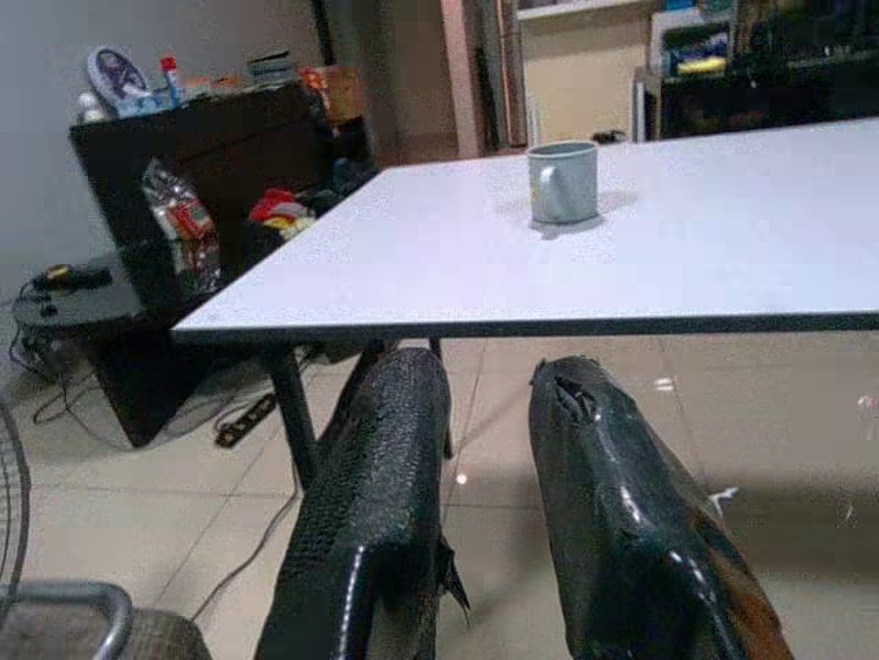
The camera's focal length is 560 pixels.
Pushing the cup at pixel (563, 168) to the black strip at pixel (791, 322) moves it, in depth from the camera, closer
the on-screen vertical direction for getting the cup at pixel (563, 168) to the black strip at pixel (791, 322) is down
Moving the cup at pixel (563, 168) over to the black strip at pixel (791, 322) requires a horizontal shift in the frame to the right.
